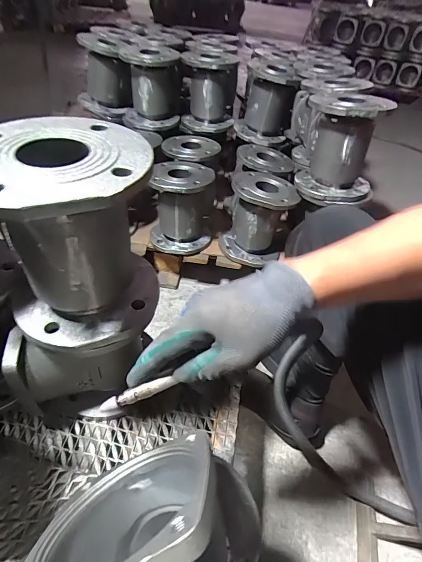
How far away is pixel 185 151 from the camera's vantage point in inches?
38.62

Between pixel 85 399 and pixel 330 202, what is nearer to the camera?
pixel 85 399

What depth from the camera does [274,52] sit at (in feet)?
3.417

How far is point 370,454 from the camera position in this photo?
0.738 metres

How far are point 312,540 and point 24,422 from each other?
55.0 cm

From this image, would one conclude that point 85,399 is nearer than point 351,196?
Yes

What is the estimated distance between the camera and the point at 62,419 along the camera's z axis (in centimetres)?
53.0

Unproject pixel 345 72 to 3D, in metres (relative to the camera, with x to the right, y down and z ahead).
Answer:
(0.377, -0.586, 0.934)

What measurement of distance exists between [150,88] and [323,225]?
0.751 m

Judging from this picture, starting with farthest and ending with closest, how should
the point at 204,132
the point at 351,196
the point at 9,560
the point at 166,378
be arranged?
the point at 204,132, the point at 351,196, the point at 9,560, the point at 166,378

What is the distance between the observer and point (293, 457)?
2.357 ft

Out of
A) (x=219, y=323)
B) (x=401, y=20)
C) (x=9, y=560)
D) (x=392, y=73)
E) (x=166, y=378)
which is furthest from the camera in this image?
(x=392, y=73)

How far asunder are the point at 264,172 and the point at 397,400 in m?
0.700

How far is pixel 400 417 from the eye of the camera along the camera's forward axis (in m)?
0.400

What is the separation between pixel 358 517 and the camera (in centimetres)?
64.5

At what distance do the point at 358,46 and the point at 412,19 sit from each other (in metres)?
0.371

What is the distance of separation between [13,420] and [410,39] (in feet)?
9.462

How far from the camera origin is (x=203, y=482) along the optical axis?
30.3 centimetres

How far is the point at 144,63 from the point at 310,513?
1.129 metres

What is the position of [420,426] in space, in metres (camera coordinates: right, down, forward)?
(0.241, 0.168, 0.384)

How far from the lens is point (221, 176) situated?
1.254 metres

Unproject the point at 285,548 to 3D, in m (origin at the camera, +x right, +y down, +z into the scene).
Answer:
(0.134, 0.483, 0.601)

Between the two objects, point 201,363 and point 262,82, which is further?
point 262,82
